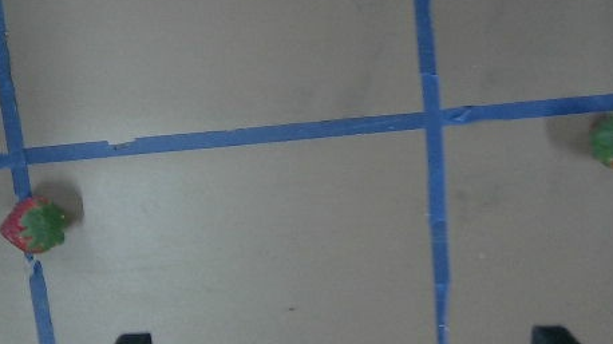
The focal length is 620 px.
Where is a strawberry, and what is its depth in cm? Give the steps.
Location: (35, 222)
Opposite edges: (13, 208), (59, 243)
Size in pixels = √((59 − 13)² + (243 − 208)²) = 58 px
Actual size ≈ 3.1 cm
Distance from the camera = focal length × actual size / size in pixels = 620 × 3.1 / 58 = 33.1 cm
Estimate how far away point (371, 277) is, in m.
0.374
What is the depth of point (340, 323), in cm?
37.8
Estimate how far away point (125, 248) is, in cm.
37.1
